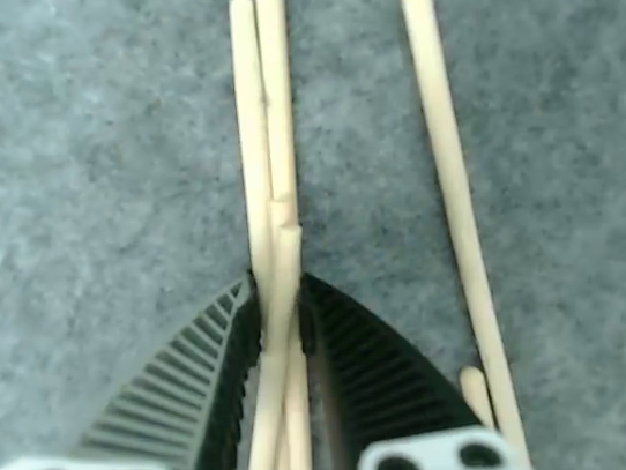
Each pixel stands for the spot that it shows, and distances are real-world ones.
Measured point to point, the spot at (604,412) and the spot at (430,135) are 9.8 cm apart.
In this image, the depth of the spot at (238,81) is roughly 11.3 cm.
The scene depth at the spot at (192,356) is 9.7 cm.
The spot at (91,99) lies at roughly 11.3 cm from the camera.
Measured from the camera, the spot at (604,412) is 15.3 cm away.
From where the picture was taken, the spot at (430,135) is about 12.1 cm away.
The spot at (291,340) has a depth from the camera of 12.3 cm.
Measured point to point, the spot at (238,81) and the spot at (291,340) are 6.0 cm apart.
